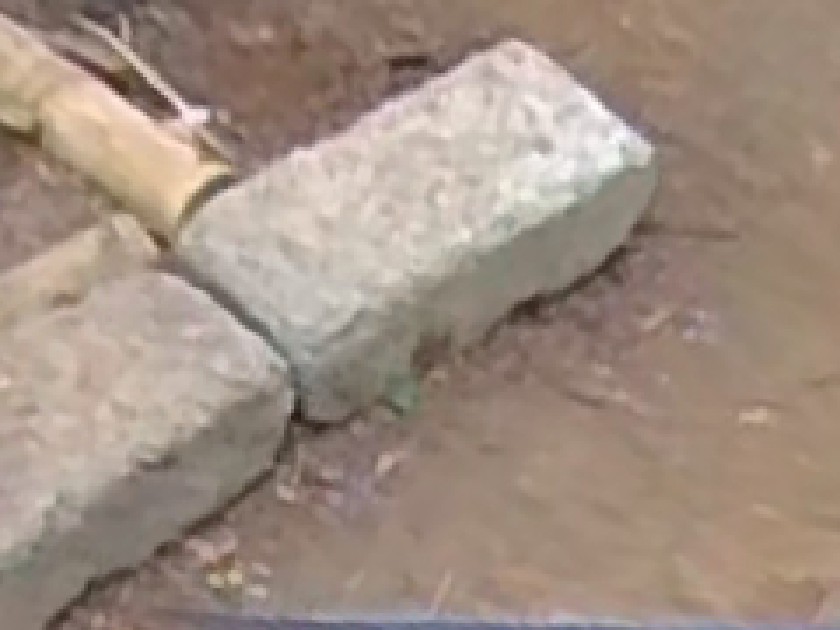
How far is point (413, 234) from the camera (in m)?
0.964
